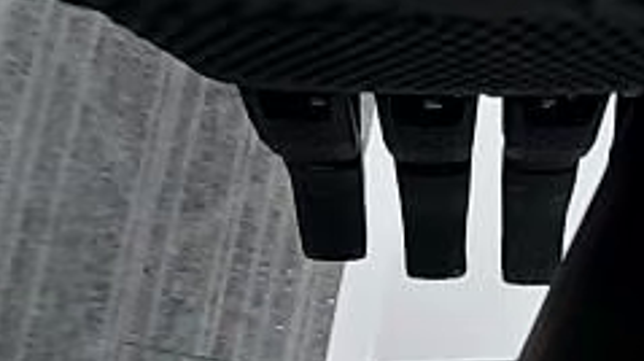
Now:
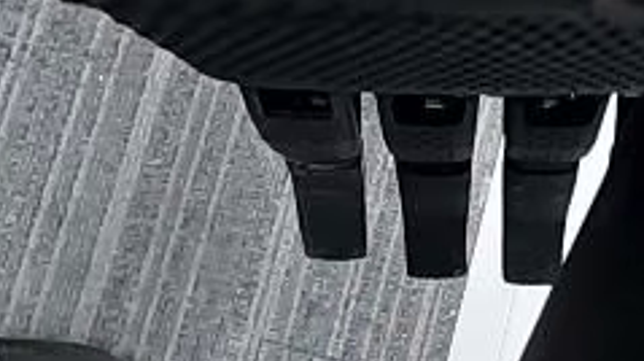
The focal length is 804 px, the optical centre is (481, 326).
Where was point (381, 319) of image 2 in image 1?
[254, 313]
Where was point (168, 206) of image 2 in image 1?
[4, 206]
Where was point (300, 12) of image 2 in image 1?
on the gripper
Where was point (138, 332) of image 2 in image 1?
out of view
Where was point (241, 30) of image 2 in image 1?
on the gripper
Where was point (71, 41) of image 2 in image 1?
out of view
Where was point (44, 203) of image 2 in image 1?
out of view
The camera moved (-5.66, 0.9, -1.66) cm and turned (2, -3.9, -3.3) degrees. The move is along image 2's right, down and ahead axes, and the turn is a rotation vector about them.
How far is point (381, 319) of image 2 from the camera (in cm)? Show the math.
Match in image 1: (254, 313)
Lens distortion: small
Corrected for the turn = (254, 313) rotated by (-2, 3.9, 3.3) degrees = (312, 330)
Parallax in x = 312 - 381 = -69 px
Pixels from centre = 312 - 481 = -169 px
Depth = (focal length × move right - pixels from centre × move ahead) / parallax = (804 × (-5.66) - (-169) × (-1.66)) / (-69) = (-4550.64 - 280.54) / (-69) = -4831.18 / (-69) = 70.0 cm
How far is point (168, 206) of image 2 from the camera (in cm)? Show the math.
Match in image 1: (4, 206)
Lens distortion: small
Corrected for the turn = (4, 206) rotated by (-2, 3.9, 3.3) degrees = (84, 214)
Parallax in x = 84 - 168 = -84 px
Pixels from centre = 84 - 481 = -397 px
Depth = (focal length × move right - pixels from centre × move ahead) / parallax = (804 × (-5.66) - (-397) × (-1.66)) / (-84) = (-4550.64 - 659.02) / (-84) = -5209.66 / (-84) = 62.0 cm
